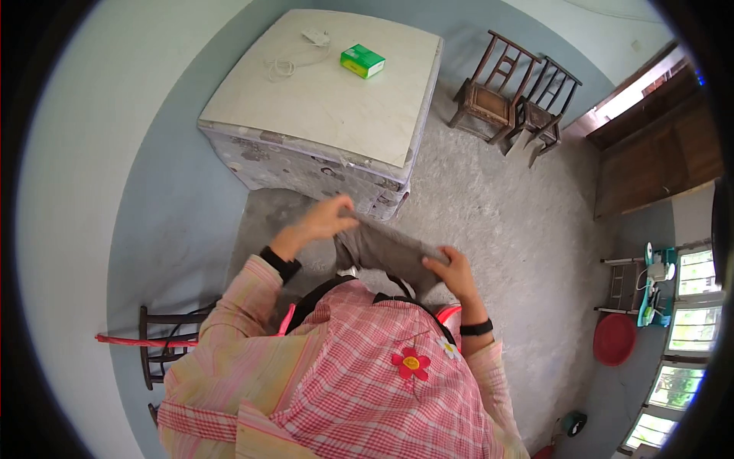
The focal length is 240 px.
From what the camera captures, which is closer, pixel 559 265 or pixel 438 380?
pixel 438 380

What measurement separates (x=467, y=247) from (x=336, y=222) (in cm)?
118.5

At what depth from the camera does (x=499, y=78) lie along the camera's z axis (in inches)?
43.91

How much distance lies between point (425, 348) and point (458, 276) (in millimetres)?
218

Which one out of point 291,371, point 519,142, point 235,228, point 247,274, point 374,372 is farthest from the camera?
point 519,142

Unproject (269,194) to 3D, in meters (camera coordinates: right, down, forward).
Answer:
(-0.601, -0.216, 1.279)

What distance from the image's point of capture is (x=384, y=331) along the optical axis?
256 mm

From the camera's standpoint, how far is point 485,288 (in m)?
1.39

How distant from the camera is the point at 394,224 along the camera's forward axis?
4.566 feet

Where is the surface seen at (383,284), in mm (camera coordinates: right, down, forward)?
(68, 302, 1323)

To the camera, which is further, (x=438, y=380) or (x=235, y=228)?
(x=235, y=228)

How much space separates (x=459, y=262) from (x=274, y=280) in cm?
34.8

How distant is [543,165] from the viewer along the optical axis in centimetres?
154.6

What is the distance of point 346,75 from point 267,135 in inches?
14.55

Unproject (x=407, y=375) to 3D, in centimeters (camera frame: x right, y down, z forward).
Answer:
(3.5, 14.2, 20.0)

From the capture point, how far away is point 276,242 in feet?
1.32

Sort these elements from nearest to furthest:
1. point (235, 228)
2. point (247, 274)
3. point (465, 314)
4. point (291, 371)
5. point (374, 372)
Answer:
point (291, 371) → point (374, 372) → point (247, 274) → point (465, 314) → point (235, 228)

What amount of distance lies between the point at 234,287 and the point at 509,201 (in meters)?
1.69

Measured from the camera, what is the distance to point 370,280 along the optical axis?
1314mm

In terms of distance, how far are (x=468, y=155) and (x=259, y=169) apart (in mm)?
1321

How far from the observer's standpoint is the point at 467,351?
372 millimetres

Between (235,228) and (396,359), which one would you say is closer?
(396,359)

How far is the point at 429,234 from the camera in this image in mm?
1393
